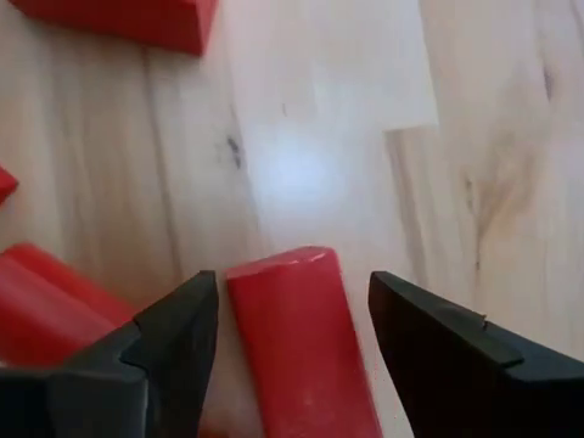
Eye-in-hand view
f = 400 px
* **distance camera to point (383, 400):** 133 millimetres.
* **point (74, 296) distance from lens:** 97 millimetres.
* **point-to-point distance point (469, 344)–the smooth red rounded-end block at (288, 329):** 43 millimetres.
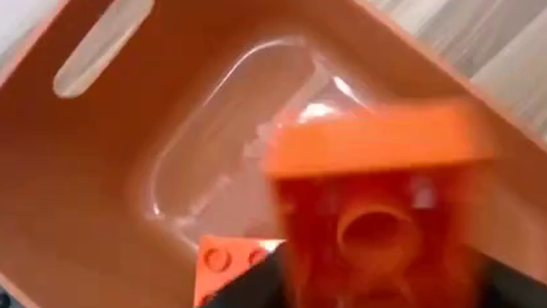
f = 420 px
* **distance camera to the orange block at (377, 231):** 69 millimetres.
* **point (387, 142) distance from lens:** 67 millimetres.
* **point-to-point distance point (242, 52)–the orange block at (377, 231):** 151 millimetres.
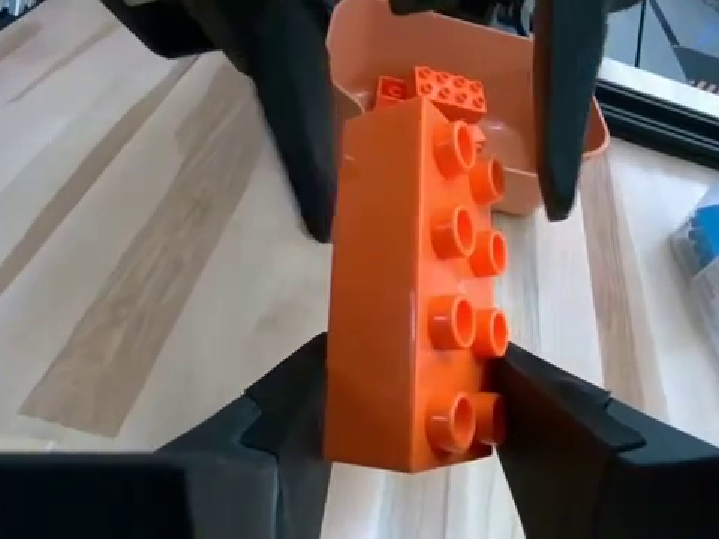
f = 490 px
* **distance camera to the orange brick at (414, 292):** 86 millimetres.
* **point (583, 119) distance from lens:** 96 millimetres.
* **point-to-point distance the orange brick at (414, 292)–point (517, 29):** 463 millimetres.
